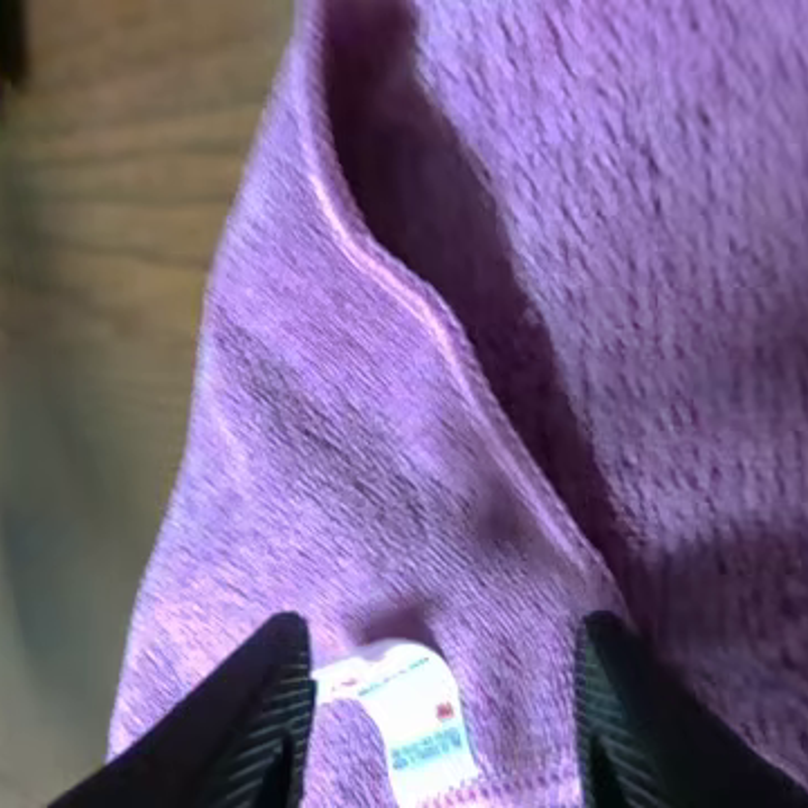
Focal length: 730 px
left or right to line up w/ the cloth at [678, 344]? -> right
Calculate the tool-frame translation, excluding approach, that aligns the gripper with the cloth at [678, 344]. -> right by 31 millimeters / up by 39 millimeters
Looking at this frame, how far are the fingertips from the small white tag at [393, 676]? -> 27 millimeters
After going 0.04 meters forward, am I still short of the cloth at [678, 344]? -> nope
